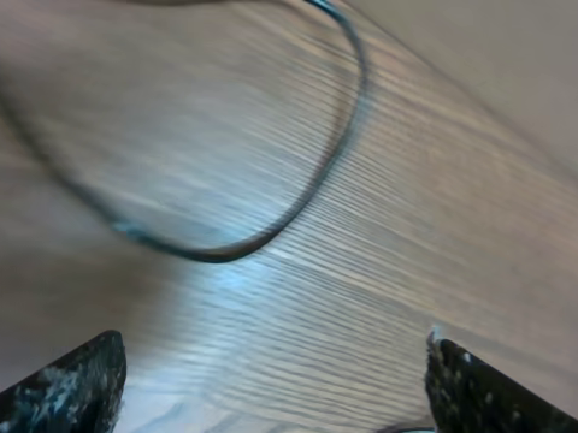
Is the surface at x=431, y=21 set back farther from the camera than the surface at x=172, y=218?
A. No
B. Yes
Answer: B. Yes
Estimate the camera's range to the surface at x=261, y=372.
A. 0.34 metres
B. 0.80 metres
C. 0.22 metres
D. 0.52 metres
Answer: C. 0.22 metres
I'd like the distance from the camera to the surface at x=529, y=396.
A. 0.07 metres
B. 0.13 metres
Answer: A. 0.07 metres
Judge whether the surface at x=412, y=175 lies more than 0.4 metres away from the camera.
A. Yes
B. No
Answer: B. No
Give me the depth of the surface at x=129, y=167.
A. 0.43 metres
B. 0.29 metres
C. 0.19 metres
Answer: C. 0.19 metres
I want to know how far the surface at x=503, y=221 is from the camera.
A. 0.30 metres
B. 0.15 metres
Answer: A. 0.30 metres
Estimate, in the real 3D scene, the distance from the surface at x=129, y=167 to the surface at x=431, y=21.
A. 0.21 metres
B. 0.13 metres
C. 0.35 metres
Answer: A. 0.21 metres
